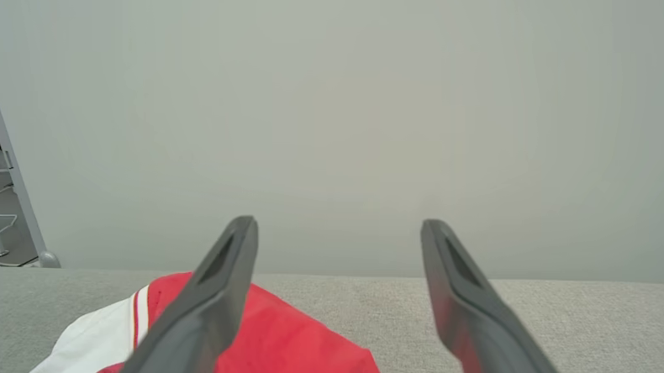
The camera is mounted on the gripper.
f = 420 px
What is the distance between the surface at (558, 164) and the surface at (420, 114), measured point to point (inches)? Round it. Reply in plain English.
That's roughly 8 in.
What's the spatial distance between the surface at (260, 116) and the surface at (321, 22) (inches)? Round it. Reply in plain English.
They're about 6 in apart.
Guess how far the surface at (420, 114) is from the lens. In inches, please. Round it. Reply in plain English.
Somewhere near 22 in.
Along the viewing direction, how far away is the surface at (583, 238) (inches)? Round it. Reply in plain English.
Depth: 23 in.
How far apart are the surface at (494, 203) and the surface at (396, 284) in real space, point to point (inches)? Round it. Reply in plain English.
Around 9 in.
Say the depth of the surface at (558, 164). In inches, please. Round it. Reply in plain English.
Close to 22 in.
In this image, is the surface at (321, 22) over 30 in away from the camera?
No
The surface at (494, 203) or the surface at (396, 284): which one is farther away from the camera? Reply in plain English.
The more distant is the surface at (494, 203).
